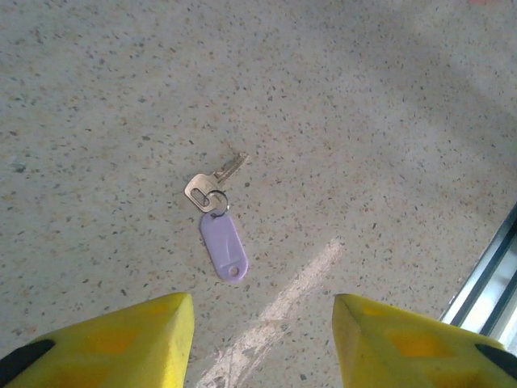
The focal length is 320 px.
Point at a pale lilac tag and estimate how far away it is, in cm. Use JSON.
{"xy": [221, 238], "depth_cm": 20.8}
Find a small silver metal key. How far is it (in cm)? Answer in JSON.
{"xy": [199, 186], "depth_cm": 21.2}
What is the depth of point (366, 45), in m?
0.285
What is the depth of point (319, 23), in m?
0.270
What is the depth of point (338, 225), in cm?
24.3
